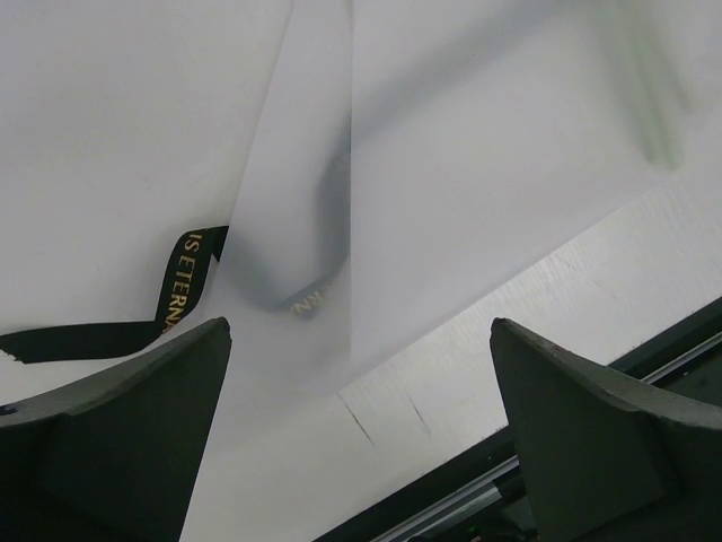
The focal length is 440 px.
Does the spot at pixel (679, 35) lie farther from the camera than the spot at pixel (579, 448)? Format: JSON Answer: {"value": true}
Quick one: depth of the spot at pixel (114, 27)? (Unit: cm) Format: JSON Answer: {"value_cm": 26.9}
What's the depth to the spot at pixel (619, 456)? (Unit: cm) Format: JSON Answer: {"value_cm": 7.5}
How much distance separates the camera from the spot at pixel (441, 250)? (Unit: cm) Format: JSON Answer: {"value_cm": 30.3}
depth from camera for the spot at pixel (172, 169)
(Unit: cm) Format: JSON Answer: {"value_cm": 28.7}
How far is the spot at pixel (679, 35) to the spot at pixel (114, 27)? (Unit: cm) Format: JSON Answer: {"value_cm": 36.9}
Can you tell how far the spot at pixel (107, 313) is from the camera? (Unit: cm) Format: JSON Answer: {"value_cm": 30.4}
